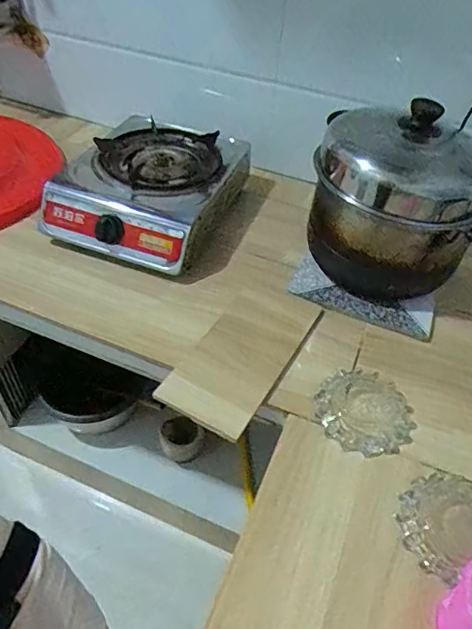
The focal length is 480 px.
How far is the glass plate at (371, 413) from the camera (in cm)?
66.4
